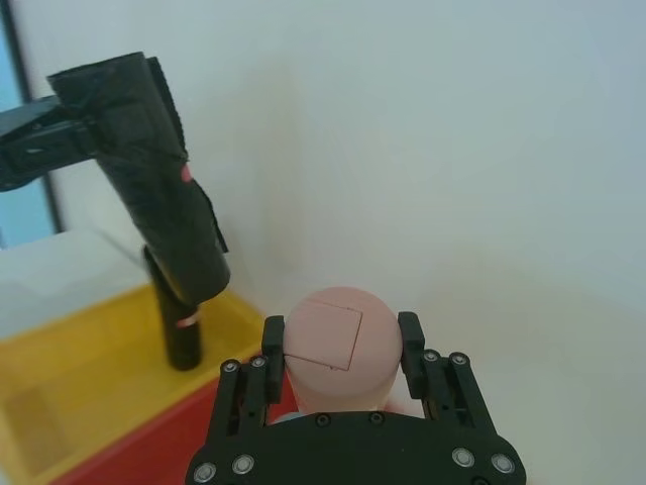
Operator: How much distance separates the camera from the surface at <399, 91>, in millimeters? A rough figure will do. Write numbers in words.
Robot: Two hundred seventy-six millimetres.
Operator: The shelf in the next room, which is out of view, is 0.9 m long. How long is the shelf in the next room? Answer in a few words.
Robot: 0.9 m
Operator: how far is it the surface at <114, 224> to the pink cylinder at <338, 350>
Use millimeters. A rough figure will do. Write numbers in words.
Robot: Six hundred nineteen millimetres.
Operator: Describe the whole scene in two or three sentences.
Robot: A black gripper at the bottom of the view holds a pale pink, rounded object in front of a plain whitish wall. On the left, a dark arm-like piece with a black cylindrical end reaches in over a yellow area with a red edge. There is a strip of light blue at the far left edge.
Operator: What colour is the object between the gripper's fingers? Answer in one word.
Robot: Pink
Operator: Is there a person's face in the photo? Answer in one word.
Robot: No
